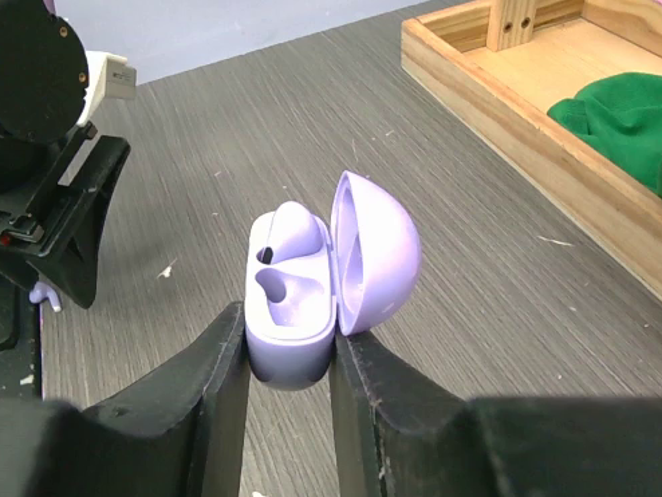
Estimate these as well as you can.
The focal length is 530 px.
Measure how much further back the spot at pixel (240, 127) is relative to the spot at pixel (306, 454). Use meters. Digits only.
0.236

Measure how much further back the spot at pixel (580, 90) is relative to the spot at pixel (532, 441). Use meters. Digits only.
0.450

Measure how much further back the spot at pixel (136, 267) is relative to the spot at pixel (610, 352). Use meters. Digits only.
0.081

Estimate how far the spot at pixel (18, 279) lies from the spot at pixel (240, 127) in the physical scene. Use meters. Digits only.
0.260

